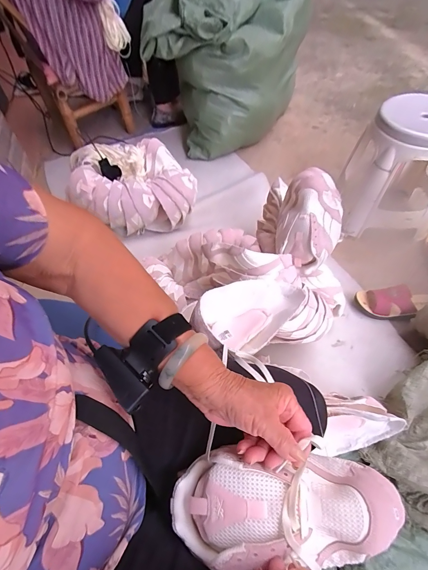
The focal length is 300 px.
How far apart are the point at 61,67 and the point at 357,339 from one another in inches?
53.86

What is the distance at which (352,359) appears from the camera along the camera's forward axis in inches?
31.07

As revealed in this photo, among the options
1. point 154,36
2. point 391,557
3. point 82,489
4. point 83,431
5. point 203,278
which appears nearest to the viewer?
point 82,489

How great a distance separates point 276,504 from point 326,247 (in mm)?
588

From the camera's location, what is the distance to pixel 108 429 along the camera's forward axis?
263 millimetres

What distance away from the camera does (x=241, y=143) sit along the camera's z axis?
1.429 m

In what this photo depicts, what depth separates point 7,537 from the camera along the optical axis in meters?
0.140

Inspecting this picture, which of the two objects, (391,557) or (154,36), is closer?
(391,557)

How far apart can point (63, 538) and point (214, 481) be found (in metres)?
0.140

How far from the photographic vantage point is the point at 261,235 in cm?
89.6

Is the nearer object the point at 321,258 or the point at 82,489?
the point at 82,489

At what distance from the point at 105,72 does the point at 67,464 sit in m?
1.424

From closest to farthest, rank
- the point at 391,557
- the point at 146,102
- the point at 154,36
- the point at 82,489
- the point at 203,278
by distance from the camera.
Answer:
the point at 82,489, the point at 391,557, the point at 203,278, the point at 154,36, the point at 146,102

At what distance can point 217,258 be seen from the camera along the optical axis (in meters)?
0.734

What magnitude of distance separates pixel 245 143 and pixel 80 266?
1.324 metres

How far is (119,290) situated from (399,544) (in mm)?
702

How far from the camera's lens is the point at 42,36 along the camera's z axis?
3.954ft

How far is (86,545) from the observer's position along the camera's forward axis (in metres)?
0.201

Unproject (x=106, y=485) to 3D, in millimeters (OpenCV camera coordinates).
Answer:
(-99, 183, 235)

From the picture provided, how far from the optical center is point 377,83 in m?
1.835

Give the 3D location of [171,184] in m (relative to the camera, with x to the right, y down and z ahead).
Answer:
(-0.136, -0.287, 1.044)

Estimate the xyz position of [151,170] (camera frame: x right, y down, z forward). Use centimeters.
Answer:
(-21.6, -35.5, 113.6)

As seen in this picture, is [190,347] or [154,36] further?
[154,36]
